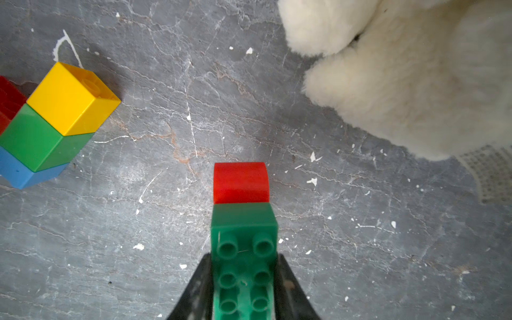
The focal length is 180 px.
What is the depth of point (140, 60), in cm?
15.4
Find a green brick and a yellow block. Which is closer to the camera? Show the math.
Green brick: pixel (240, 268), depth ≈ 8.3 cm
Yellow block: pixel (72, 99), depth ≈ 12.9 cm
Compare the depths: 8.3 < 12.9
Answer: green brick
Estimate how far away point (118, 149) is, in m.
0.169
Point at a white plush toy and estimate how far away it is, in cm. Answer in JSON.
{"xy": [416, 83], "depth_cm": 10.2}
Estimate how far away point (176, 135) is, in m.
0.169
